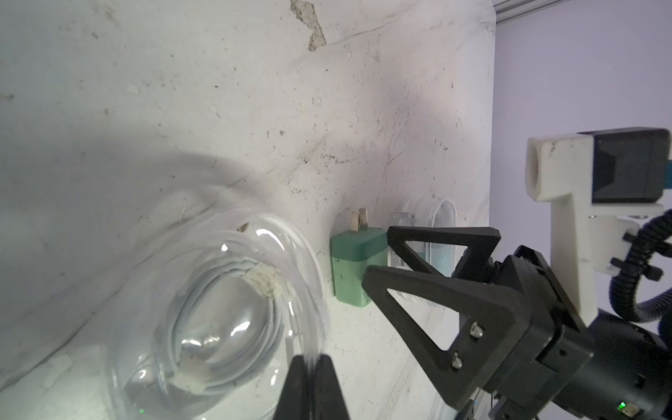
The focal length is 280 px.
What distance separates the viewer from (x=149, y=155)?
110 millimetres

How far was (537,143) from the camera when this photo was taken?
6.11 inches

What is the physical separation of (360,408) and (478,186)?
17.68 inches

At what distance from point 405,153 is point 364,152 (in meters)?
0.080

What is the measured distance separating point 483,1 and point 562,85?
9.47 inches

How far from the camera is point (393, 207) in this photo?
28.4 centimetres

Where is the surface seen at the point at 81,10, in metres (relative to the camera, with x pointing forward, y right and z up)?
(0.092, -0.089, 0.065)

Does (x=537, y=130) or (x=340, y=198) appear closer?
(x=340, y=198)

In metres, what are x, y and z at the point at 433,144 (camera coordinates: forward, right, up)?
(0.368, 0.121, 0.077)

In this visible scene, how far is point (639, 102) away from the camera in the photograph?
55.9 centimetres

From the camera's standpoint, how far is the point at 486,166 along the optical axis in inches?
23.77

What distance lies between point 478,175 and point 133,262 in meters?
0.575

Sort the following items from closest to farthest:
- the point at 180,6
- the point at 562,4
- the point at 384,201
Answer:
the point at 180,6 < the point at 384,201 < the point at 562,4

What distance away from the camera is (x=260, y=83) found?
0.154m

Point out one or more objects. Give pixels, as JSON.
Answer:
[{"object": "blue charger", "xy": [436, 253]}, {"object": "cable", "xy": [184, 312]}, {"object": "clear case", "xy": [123, 377]}]

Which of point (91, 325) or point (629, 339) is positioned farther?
point (629, 339)

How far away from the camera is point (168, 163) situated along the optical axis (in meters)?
0.116

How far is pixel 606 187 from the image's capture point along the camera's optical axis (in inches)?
5.64
